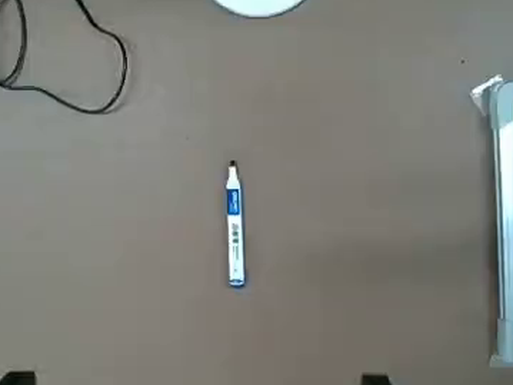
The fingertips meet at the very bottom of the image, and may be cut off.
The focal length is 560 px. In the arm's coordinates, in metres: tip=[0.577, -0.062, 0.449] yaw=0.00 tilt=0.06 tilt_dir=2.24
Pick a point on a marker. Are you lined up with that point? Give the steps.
Marker: at (233, 186)
Spot straight below the gripper: (246, 217)
Gap right in the picture ≈ -0.013 m
Gap up in the picture ≈ 0.034 m
Picture right, in the arm's axes = (cos(yaw), sin(yaw)) = (cos(0.00), sin(0.00)) = (1.000, 0.000)
Picture up, in the arm's axes = (-sin(yaw), cos(yaw)) = (0.000, 1.000)
Move = gap right × picture right + gap up × picture up = -0.013 × (1.000, 0.000) + 0.034 × (0.000, 1.000) = (-0.013, 0.034) m
Target = tip + move = (0.577, -0.062) + (-0.013, 0.034) = (0.564, -0.028) m
Distance to move = √((-0.013)² + 0.034²) = 0.036 m
Lined up (within 0.02 m)? 0.036 ≥ 0.02, so no
